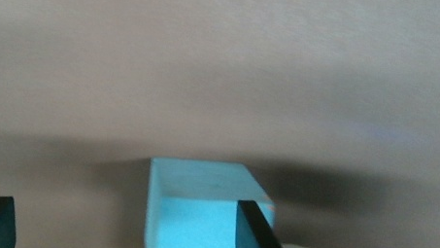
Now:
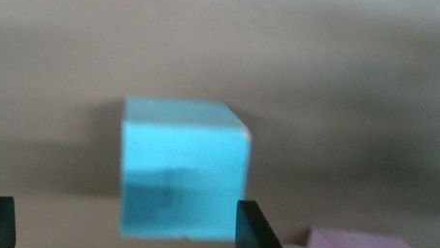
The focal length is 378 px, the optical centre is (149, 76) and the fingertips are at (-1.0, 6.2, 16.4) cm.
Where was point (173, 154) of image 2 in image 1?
[200, 218]
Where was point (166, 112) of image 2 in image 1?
[191, 170]
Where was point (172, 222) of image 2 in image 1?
out of view
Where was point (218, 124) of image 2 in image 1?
[241, 190]
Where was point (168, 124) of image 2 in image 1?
[195, 188]
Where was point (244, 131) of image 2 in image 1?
[267, 202]
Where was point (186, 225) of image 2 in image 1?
out of view
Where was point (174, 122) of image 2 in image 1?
[200, 184]
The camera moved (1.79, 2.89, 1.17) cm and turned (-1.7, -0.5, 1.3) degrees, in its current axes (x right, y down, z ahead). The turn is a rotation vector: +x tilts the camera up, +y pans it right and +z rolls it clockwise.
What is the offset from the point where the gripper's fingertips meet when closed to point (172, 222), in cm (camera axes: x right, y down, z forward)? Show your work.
Match in image 1: out of view, so can't triangulate
Depth ≈ 18.1 cm
Right of the camera = (x - centre x) · depth / focal length = (172 - 149) · 18.1 / 378 = 1.1 cm
Down from the camera = (y - centre y) · depth / focal length = (222 - 76) · 18.1 / 378 = 7.0 cm
From the fingertips = (right, down, depth) - fingertips = (1.1, 7.0, 18.1) - (-1.0, 6.2, 16.4) = (2.1, 0.8, 1.7) cm
Would the fingertips close on that exact spot? no
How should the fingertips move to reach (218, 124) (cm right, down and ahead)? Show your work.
Match in image 1: (241, 190)
Lens distortion: small
With the camera's turn undone = (241, 190) rotated by (1.7, 0.5, -1.3) degrees = (246, 176)
Disparity in y = 176 - 124 = 52 px
Pixels from centre = 176 - 76 = 100 px
Depth = (focal length · move down - pixels from centre · move ahead) / disparity = (378 · 2.89 - 100 · 1.17) / 52 = (1092.42 - 117) / 52 = 975.42 / 52 = 18.8 cm
Right of the camera = (x - centre x) · depth / focal length = (218 - 149) · 18.8 / 378 = 3.4 cm
Down from the camera = (y - centre y) · depth / focal length = (124 - 76) · 18.8 / 378 = 2.4 cm
From the fingertips = (right, down, depth) - fingertips = (3.4, 2.4, 18.8) - (-1.0, 6.2, 16.4) = (4.4, -3.8, 2.4) cm
Would the fingertips close on that exact spot? no
